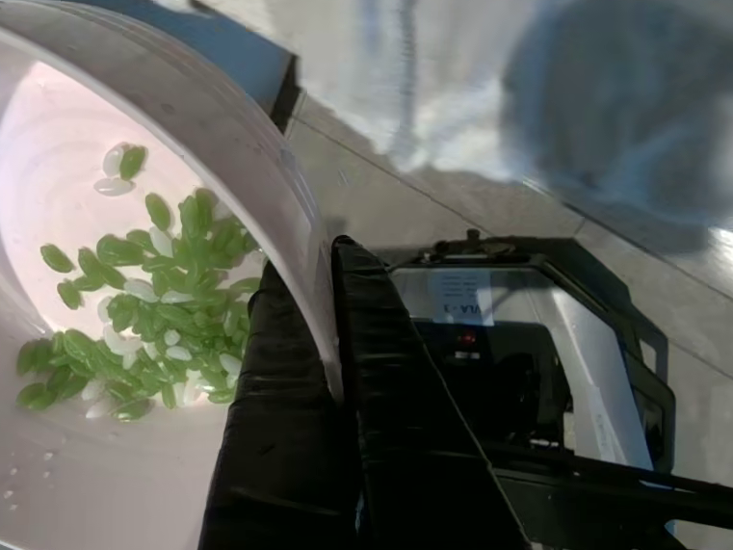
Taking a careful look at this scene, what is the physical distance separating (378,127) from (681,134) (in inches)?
5.93

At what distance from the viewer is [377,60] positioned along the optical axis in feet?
1.16

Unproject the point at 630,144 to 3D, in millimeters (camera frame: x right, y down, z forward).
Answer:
(125, -63, 320)

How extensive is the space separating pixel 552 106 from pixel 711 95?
6.7 centimetres

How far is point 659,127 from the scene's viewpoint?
31.3cm

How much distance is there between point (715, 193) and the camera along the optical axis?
12.46 inches

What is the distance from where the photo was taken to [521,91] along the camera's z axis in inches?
13.02

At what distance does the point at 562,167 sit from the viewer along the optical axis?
0.34 meters

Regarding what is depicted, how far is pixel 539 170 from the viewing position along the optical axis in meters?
0.34

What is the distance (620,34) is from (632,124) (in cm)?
4.2

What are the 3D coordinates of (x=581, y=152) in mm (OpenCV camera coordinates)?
(105, -61, 329)

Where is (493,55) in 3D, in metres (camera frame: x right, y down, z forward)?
(0.063, -0.113, 0.331)

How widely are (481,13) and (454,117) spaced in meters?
0.05

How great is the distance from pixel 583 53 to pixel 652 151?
0.06 metres

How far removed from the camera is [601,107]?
319mm

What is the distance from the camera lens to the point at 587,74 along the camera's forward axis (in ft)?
1.04

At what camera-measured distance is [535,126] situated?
1.095 ft
